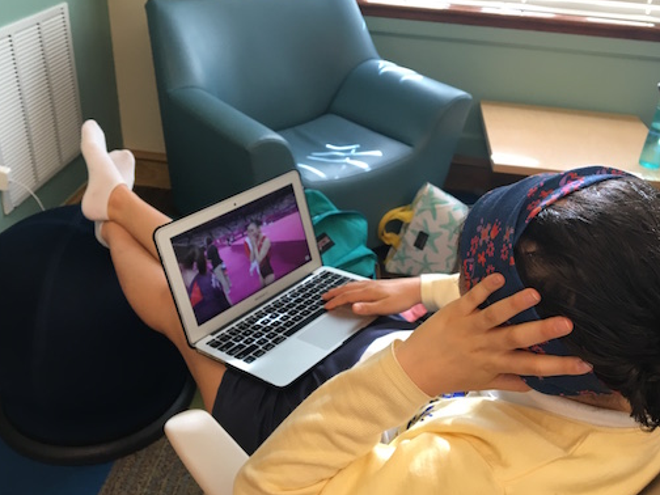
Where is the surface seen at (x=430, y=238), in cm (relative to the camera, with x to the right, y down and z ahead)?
(33, -3, 223)

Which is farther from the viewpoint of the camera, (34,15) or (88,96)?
(88,96)

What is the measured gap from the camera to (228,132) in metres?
1.92

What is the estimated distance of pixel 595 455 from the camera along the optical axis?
0.71 metres

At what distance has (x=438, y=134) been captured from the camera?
231 centimetres

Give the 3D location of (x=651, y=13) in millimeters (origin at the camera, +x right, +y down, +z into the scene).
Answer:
(1353, -984, 2803)

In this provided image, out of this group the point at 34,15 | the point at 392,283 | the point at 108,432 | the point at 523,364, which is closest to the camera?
the point at 523,364

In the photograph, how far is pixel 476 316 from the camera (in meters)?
0.69

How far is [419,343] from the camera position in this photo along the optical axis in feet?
2.41

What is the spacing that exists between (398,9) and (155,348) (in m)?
1.95

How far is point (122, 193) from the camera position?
5.13ft

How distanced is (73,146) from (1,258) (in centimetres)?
114

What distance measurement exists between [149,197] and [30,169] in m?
0.60

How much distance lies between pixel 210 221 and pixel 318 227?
599 mm

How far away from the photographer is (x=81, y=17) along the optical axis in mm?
2410

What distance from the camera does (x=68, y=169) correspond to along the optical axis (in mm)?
2476

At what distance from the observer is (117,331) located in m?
1.40

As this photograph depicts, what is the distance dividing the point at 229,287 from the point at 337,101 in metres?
1.48

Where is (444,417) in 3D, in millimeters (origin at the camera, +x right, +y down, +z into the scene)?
(136, 201, 803)

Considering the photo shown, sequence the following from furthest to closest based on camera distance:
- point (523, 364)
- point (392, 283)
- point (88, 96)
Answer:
point (88, 96)
point (392, 283)
point (523, 364)

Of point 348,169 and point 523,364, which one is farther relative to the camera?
point 348,169

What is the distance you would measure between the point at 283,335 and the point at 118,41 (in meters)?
1.81

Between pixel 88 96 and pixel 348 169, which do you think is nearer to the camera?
pixel 348 169
